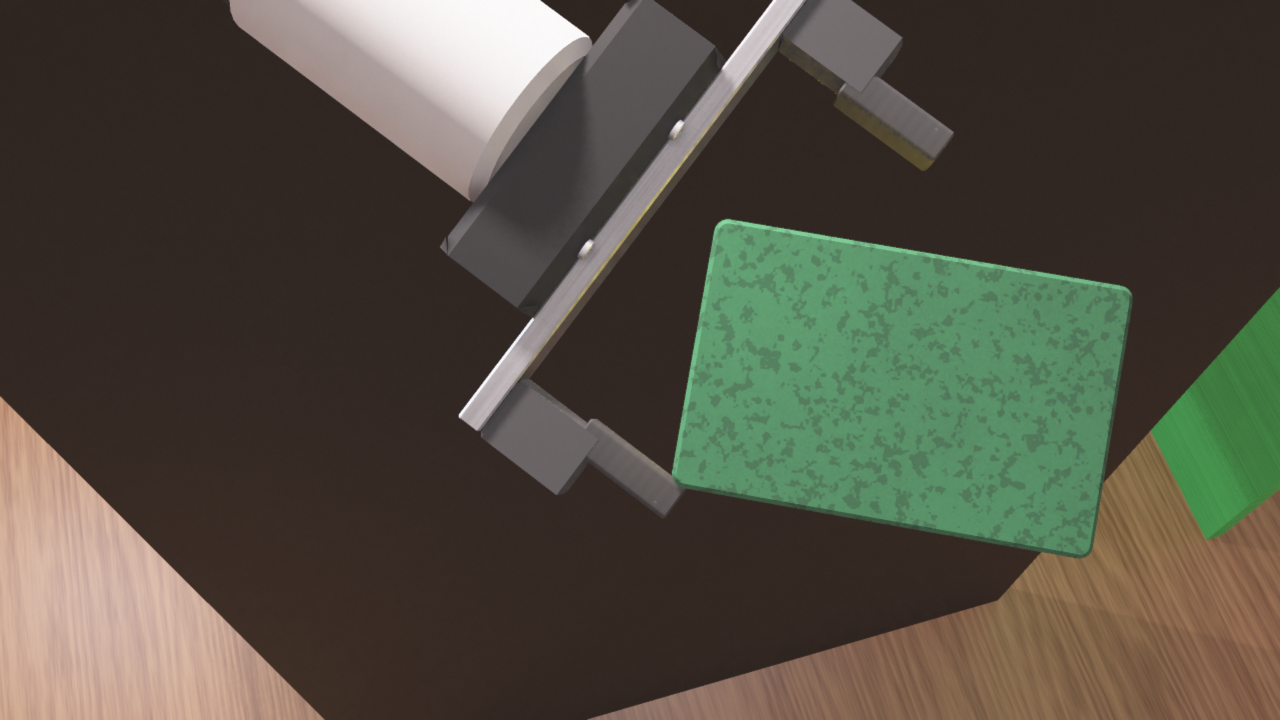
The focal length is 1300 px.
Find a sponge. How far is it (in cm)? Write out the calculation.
Pixel: (903, 388)
Opposite edges: (693, 353), (1112, 424)
Size in the image = sqrt((1112 - 693)**2 + (424 - 353)**2) = 425 px
Actual size ~ 9.2 cm
Distance from the camera = focal length * actual size / size in the image = 1300 * 9.2 / 425 = 28.1 cm
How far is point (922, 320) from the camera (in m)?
0.283
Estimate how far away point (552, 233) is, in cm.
29.2
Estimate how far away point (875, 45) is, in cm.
29.7
